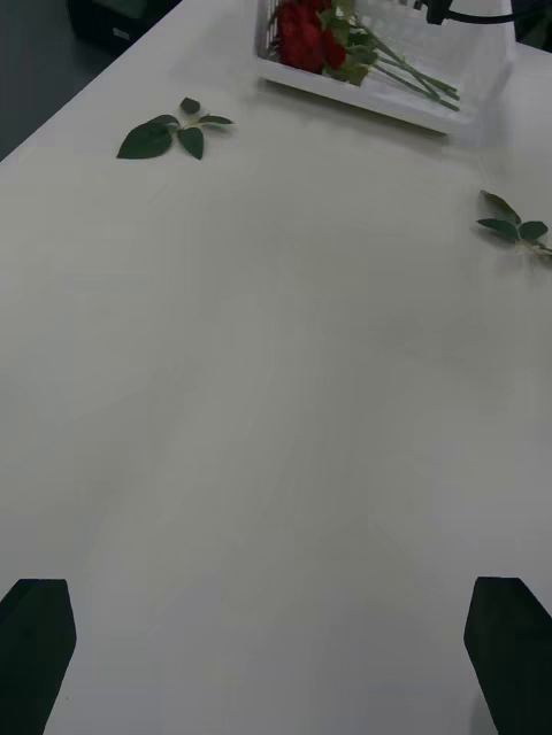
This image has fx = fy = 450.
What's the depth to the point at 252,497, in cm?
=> 35.3 cm.
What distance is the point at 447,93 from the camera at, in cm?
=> 72.9 cm.
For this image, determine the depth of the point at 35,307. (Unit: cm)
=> 41.1 cm.
